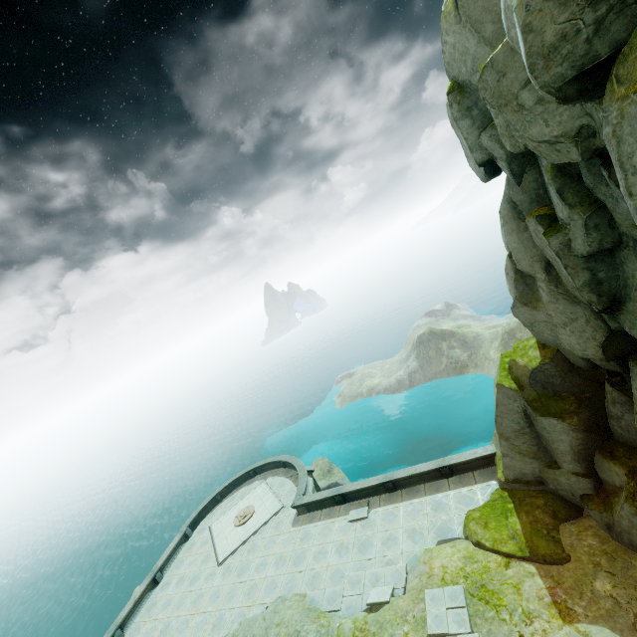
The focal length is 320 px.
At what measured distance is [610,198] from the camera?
274 inches

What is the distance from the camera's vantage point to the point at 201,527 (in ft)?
92.1

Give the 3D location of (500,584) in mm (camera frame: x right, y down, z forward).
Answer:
(7053, 10338, 12367)

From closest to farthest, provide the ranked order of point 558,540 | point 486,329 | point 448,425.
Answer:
point 558,540, point 448,425, point 486,329

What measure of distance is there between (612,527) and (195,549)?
2705cm

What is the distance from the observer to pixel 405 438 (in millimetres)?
48938

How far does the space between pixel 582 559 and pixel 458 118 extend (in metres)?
16.6

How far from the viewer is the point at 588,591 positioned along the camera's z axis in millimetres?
10891

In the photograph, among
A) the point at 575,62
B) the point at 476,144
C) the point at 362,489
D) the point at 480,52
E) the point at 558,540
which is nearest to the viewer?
the point at 575,62

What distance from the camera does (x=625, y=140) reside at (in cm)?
375

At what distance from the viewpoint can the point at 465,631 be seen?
11461mm

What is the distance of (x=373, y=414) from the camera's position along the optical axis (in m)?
56.3

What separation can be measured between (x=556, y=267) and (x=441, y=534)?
13947 millimetres

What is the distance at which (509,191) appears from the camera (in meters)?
11.0

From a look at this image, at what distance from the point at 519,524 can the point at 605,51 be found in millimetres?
16496

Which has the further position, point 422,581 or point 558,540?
point 422,581

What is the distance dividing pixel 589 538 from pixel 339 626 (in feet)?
36.0

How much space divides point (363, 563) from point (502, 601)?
23.3ft

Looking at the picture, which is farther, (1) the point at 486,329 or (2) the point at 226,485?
(1) the point at 486,329

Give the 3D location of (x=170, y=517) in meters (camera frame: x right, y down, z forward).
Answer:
(-36.63, 49.21, 78.94)

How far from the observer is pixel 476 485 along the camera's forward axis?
1772 centimetres

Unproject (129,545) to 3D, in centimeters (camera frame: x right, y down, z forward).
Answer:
(-4567, 5507, 7712)

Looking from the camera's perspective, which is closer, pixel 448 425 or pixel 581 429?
pixel 581 429
